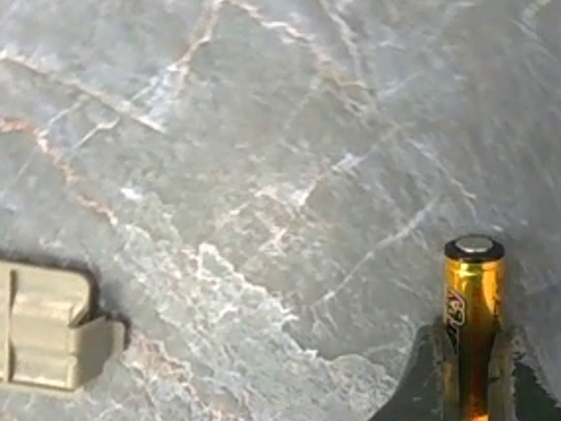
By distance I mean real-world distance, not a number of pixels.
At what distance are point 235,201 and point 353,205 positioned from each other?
20 mm

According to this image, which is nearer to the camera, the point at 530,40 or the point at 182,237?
the point at 530,40

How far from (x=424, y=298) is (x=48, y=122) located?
0.067 metres

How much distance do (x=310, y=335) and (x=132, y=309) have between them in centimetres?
3.1

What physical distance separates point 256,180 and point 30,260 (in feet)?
0.137

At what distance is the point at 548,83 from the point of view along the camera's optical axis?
133 mm

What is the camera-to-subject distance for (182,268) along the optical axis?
0.154 meters

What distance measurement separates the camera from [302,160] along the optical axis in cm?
14.4

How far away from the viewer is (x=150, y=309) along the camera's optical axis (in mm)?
157

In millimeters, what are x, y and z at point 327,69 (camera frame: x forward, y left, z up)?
(139, -8, 22)

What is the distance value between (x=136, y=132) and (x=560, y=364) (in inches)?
3.25

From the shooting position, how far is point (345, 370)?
0.154 meters

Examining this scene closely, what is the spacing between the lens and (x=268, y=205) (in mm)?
147

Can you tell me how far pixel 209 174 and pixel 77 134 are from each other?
2.2 centimetres

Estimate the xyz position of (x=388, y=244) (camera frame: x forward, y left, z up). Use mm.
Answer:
(146, -19, -6)

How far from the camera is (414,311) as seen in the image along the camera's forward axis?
5.85 inches

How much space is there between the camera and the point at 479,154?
13.8cm

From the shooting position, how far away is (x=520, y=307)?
5.70 inches

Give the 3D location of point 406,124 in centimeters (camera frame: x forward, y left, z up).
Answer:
(13.9, -2.1, 1.4)
